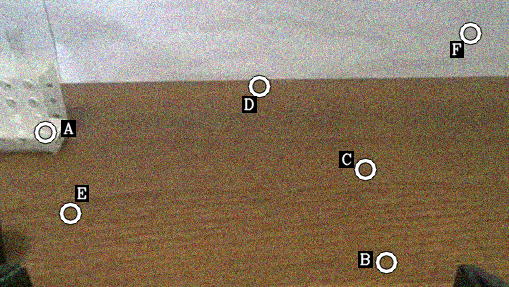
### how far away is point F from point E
58.1 centimeters

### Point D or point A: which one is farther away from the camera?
point D

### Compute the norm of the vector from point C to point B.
13.0 centimeters

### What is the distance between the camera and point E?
37.7 centimeters

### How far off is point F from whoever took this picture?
63.1 centimeters

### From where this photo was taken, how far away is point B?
33.9 centimeters

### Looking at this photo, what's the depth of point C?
45.0 centimeters

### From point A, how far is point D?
29.7 centimeters

